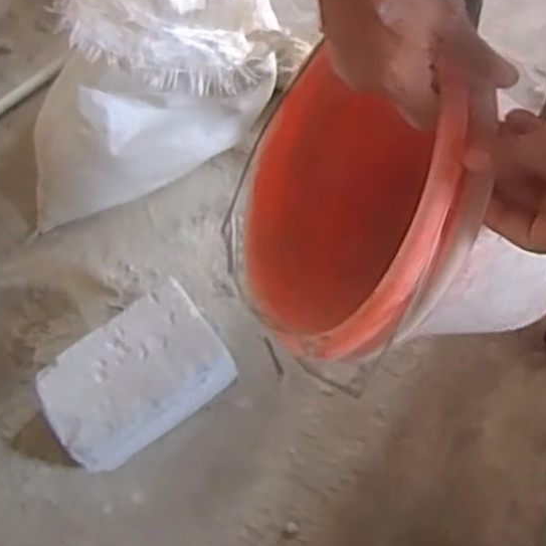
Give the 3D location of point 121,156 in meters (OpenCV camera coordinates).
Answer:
(-0.189, -0.146, 0.971)

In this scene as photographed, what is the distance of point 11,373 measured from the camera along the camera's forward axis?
3.071ft

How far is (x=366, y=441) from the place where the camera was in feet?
2.902

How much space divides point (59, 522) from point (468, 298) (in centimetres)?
57.0

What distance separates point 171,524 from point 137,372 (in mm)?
171

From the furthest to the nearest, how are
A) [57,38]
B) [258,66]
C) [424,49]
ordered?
[57,38] → [258,66] → [424,49]

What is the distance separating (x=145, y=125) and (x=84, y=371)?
30.5 centimetres

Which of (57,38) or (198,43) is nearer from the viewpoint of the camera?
(198,43)

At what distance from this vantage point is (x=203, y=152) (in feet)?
3.276

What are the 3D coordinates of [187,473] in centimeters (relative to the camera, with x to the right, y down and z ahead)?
(-9.5, 22.2, 88.8)

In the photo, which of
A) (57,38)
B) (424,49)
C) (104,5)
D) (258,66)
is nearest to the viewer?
(424,49)

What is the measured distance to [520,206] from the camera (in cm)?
42.9

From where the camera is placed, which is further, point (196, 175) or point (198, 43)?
point (196, 175)

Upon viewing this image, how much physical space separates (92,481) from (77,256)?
0.915 ft

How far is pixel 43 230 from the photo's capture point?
1015 millimetres

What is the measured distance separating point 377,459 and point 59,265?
45.6 centimetres

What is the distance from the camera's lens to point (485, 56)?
41.4cm

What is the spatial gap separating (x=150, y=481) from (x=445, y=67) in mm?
623

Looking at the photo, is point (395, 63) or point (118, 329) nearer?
point (395, 63)

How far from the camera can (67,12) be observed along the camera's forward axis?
81.7 cm

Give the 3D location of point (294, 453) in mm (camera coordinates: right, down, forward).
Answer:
(24, 201, 883)

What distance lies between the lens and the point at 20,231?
3.337 ft

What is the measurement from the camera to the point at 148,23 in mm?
804
